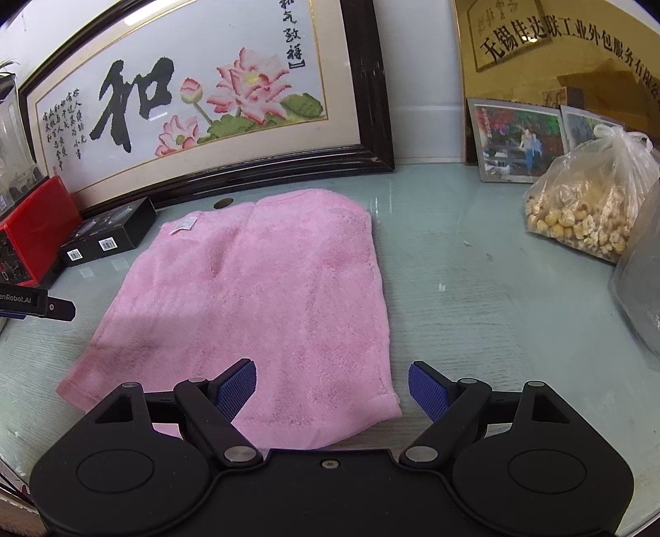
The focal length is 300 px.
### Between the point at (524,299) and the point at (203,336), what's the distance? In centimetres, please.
30.9 cm

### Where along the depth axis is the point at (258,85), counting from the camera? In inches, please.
16.3 in

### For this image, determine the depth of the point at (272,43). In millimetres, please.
371 mm

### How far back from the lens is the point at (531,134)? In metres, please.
0.398 m

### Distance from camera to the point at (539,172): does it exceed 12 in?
yep

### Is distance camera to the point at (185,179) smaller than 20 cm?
nope

